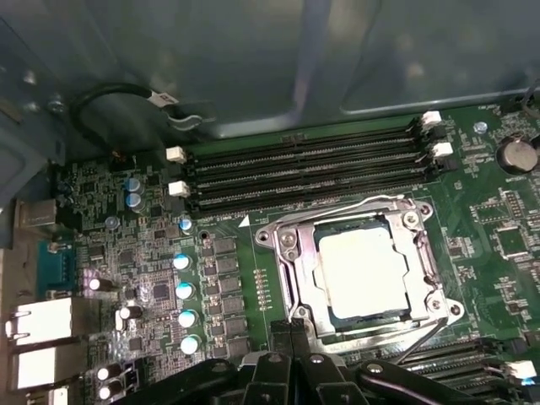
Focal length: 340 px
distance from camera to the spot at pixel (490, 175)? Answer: 20.0 centimeters
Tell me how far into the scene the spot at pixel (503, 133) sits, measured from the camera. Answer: 20.9 centimeters
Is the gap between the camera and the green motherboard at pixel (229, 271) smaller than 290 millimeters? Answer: Yes
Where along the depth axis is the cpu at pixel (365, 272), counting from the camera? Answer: 17.3 centimeters
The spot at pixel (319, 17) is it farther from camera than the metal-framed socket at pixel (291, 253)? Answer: No
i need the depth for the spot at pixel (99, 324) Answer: 17.0 centimeters
